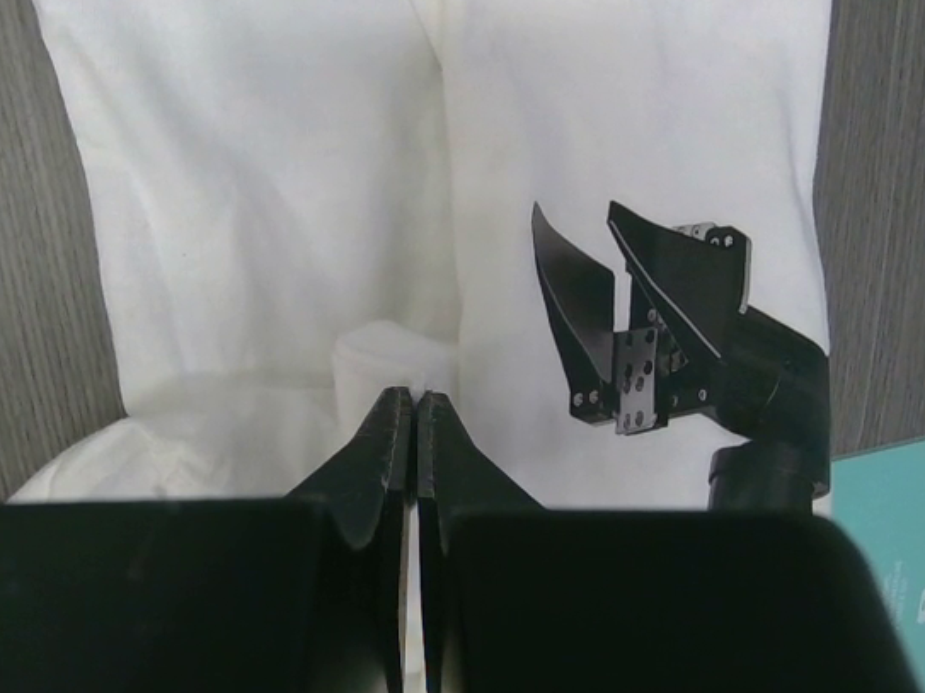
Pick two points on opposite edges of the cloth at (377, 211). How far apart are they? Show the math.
Physical size ≈ 20.7 cm
Opposite edges: (94, 211), (810, 211)
Size in pixels = 810 - 94 = 716 px
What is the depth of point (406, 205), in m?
0.188
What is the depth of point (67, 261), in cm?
17.1
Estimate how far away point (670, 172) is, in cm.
19.4
